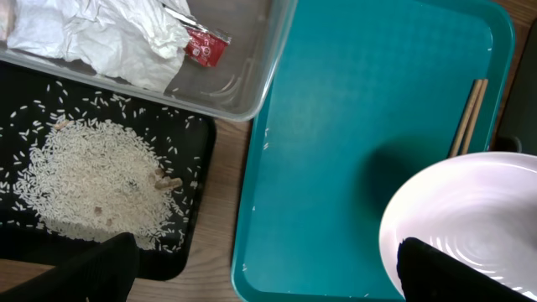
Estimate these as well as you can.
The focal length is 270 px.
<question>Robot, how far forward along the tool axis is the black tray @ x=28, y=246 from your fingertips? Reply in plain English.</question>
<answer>Moving straight along its axis, the tool tip reaches the level of the black tray @ x=28, y=246 after 0.148 m.</answer>
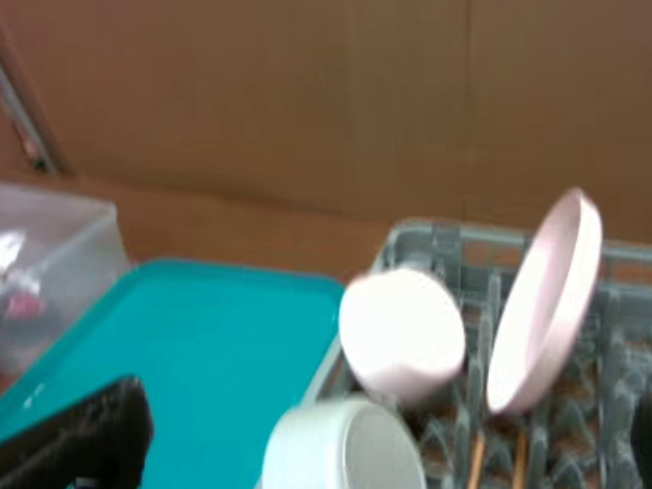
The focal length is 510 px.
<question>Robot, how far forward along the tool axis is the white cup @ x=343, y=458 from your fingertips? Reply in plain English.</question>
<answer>Moving straight along its axis, the tool tip reaches the level of the white cup @ x=343, y=458 after 0.134 m.</answer>
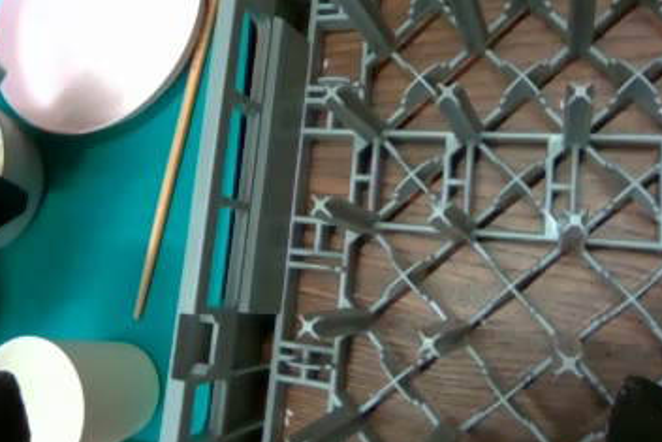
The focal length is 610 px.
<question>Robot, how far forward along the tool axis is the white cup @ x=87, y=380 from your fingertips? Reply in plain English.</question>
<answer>Moving straight along its axis, the tool tip reaches the level of the white cup @ x=87, y=380 after 0.170 m.</answer>
